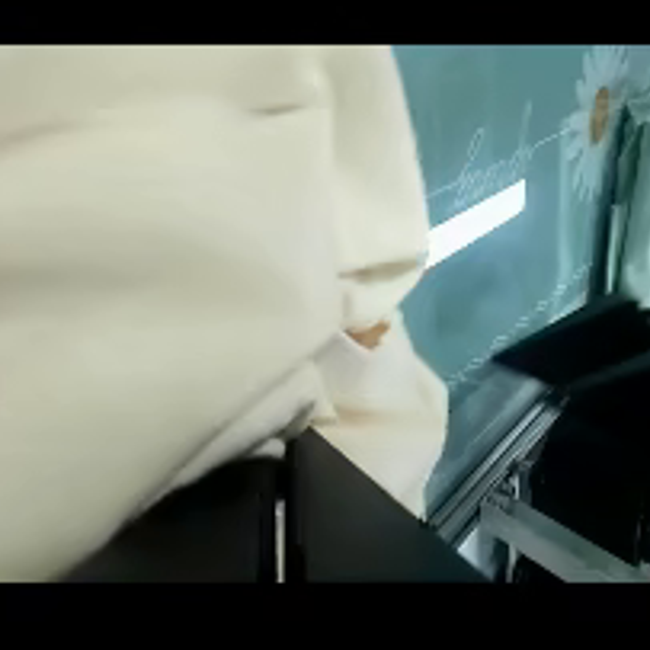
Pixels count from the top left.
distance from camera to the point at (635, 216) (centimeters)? The camera is 60.4 cm from the point at (635, 216).
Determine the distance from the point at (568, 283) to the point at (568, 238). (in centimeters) I'd say 3.7 cm.
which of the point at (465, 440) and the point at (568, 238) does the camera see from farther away The point at (568, 238) is farther.
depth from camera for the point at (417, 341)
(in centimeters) I'd say 39.1 cm.
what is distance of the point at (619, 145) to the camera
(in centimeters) It's about 60.2 cm away.
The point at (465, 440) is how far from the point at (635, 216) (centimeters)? That's roughly 25.6 cm.
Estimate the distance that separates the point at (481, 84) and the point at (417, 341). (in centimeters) Around 13.4 cm, point to point.
